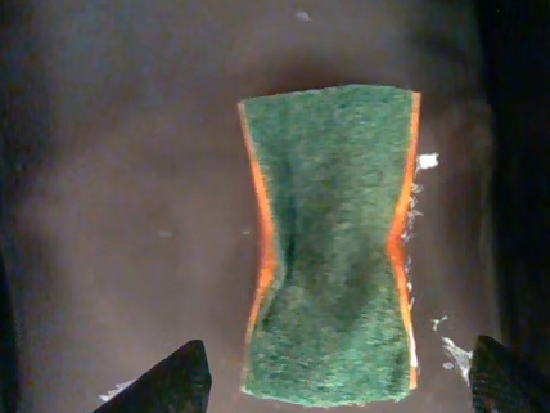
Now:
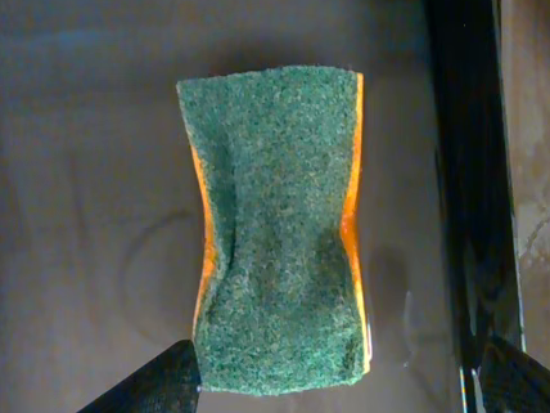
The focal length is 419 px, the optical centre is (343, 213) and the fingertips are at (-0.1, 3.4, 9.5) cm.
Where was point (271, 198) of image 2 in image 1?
[328, 212]
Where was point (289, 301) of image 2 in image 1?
[341, 314]
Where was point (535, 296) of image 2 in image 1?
out of view
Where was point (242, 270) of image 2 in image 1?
[298, 282]
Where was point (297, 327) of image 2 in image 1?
[348, 340]
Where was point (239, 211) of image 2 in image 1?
[297, 224]
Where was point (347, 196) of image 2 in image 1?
[397, 213]
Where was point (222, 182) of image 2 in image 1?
[283, 195]
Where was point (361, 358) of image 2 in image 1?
[409, 373]
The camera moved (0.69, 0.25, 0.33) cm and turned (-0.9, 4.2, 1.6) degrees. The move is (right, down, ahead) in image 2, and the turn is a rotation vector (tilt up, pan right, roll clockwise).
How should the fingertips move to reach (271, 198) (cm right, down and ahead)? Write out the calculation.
In image 1: (328, 212)
Lens distortion: small
Without the rotation = (328, 212) rotated by (0.9, -4.2, -1.6) degrees = (297, 206)
Shift in x = 297 - 271 = 26 px
Pixels from centre = 297 - 343 = -46 px
Depth = (focal length * move right - pixels from centre * move ahead) / shift = (419 * 0.69 - (-46) * 0.33) / 26 = (289.11 - (-15.18)) / 26 = 304.29 / 26 = 11.7 cm
Right of the camera = (x - centre x) * depth / focal length = (271 - 343) * 11.7 / 419 = -2.0 cm
Down from the camera = (y - centre y) * depth / focal length = (198 - 213) * 11.7 / 419 = -0.4 cm
Offset = (right, down, depth) - fingertips = (-2.0, -0.4, 11.7) - (-0.1, 3.4, 9.5) = (-1.9, -3.8, 2.2) cm
Is that point where the fingertips would close? no
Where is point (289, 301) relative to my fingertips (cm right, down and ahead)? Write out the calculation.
In image 1: (341, 314)
Lens distortion: small
Without the rotation = (341, 314) rotated by (0.9, -4.2, -1.6) degrees = (313, 308)
Shift in x = 313 - 289 = 24 px
Pixels from centre = 313 - 343 = -30 px
Depth = (focal length * move right - pixels from centre * move ahead) / shift = (419 * 0.69 - (-30) * 0.33) / 24 = (289.11 - (-9.9)) / 24 = 299.01 / 24 = 12.5 cm
Right of the camera = (x - centre x) * depth / focal length = (289 - 343) * 12.5 / 419 = -1.6 cm
Down from the camera = (y - centre y) * depth / focal length = (301 - 213) * 12.5 / 419 = 2.6 cm
Offset = (right, down, depth) - fingertips = (-1.6, 2.6, 12.5) - (-0.1, 3.4, 9.5) = (-1.5, -0.8, 3.0) cm
Is that point where the fingertips would close? no
